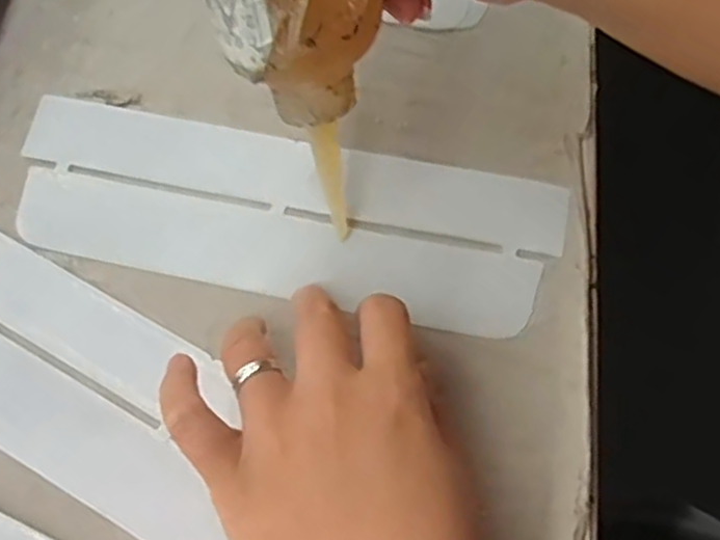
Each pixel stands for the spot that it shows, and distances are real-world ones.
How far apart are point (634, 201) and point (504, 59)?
86.9cm

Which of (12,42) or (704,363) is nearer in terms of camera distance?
(12,42)

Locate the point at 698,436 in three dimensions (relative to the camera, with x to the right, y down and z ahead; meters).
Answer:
(0.512, 0.252, 1.179)

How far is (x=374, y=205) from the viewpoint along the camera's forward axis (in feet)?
1.037

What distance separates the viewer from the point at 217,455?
0.225 meters

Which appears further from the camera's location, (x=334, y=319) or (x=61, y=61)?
(x=61, y=61)

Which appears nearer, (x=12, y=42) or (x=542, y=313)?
(x=542, y=313)

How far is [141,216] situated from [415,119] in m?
0.123

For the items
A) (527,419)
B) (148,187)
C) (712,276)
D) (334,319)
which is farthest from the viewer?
(712,276)

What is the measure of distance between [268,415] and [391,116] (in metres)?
0.156

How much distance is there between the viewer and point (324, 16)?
239mm

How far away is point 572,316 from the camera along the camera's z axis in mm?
299

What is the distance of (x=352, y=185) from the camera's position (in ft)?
1.047

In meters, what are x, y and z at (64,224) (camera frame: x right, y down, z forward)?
(-0.122, -0.019, 0.313)

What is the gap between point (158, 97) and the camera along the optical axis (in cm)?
33.3

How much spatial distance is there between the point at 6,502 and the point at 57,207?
0.388ft

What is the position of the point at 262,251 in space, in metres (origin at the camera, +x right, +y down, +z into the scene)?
(-0.040, -0.007, 0.311)

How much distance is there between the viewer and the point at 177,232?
0.313m

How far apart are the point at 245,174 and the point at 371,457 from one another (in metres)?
0.148

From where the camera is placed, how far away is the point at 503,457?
28.5cm

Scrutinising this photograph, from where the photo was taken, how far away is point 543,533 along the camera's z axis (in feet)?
0.896

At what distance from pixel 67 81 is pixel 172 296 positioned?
11.5cm

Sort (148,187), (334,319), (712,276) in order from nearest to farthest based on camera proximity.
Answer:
(334,319)
(148,187)
(712,276)
